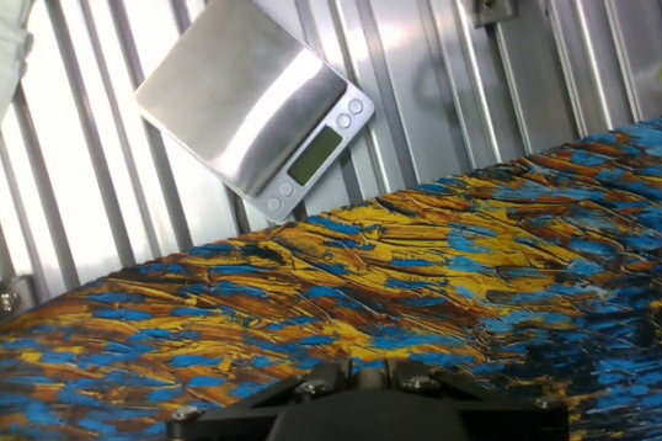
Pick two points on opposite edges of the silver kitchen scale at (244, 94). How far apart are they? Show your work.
Real span ~ 12.3 cm
Opposite edges: (177, 41), (328, 166)
Span in the image = sqrt((328 - 177)**2 + (166 - 41)**2) = 196 px
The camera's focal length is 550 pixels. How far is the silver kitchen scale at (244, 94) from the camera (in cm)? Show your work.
Depth = focal length * real span / span in the image = 550 * 12.3 / 196 = 34.5 cm
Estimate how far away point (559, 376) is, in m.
0.386
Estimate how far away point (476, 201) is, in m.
0.379
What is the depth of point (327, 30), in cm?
37.2
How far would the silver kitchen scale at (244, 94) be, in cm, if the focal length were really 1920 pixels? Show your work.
Depth = focal length * real span / span in the image = 1920 * 12.3 / 196 = 120.5 cm
